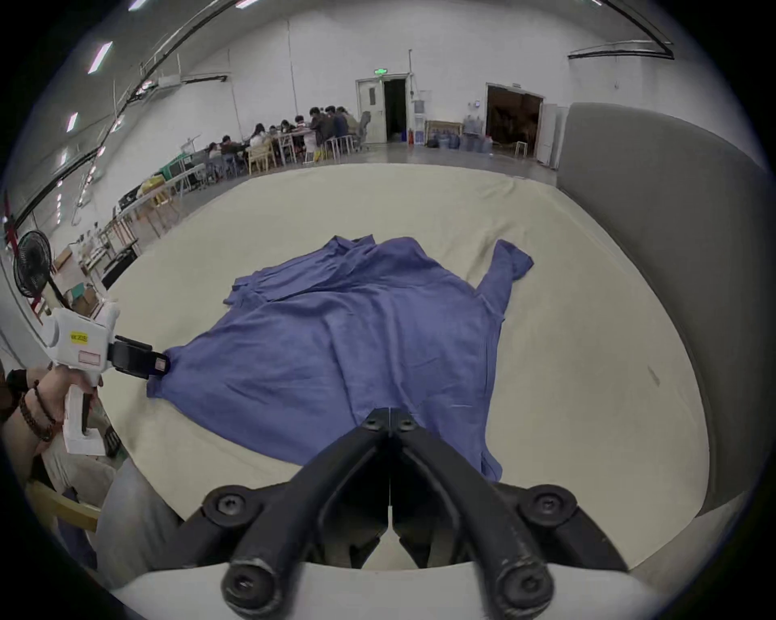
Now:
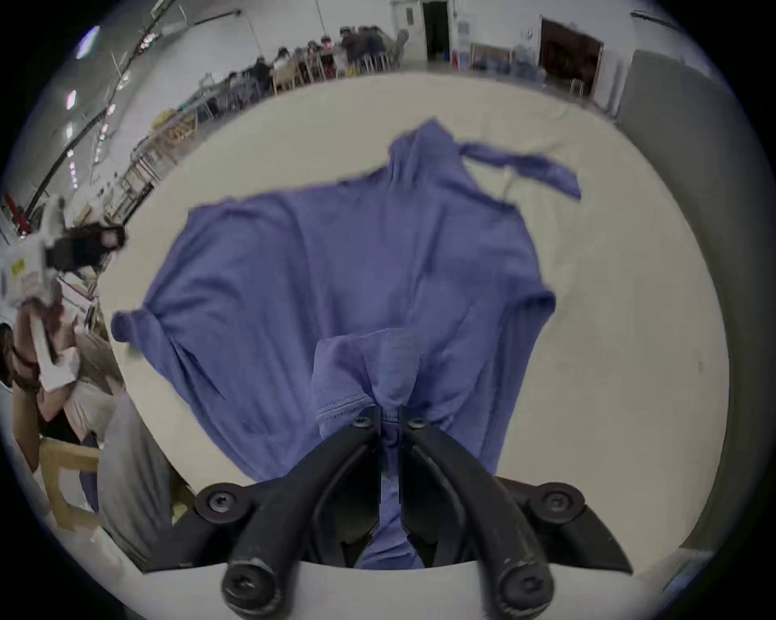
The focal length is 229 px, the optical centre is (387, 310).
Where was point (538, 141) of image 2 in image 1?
[490, 229]
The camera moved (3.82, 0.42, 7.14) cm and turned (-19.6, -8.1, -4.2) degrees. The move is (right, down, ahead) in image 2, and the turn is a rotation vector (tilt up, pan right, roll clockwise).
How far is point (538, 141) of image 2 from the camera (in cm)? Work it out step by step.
In image 1: (490, 229)
Lens distortion: too large to triangulate
Depth ≈ 31.0 cm
